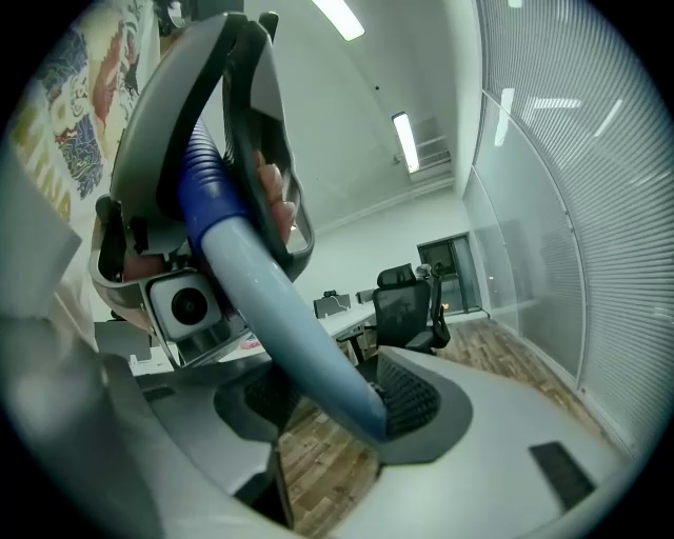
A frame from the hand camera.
Is the point at [486, 278] nearer to the point the photo was taken from than the point at [475, 273]? Return a boolean.
True

Estimate the camera's range to the point at [359, 320]. Use centimeters. Number only.
165

distance camera the point at [319, 160]
Use centimeters. Number only.
289

Depth reading at the point at [300, 153], in centimeters? Number only.
263

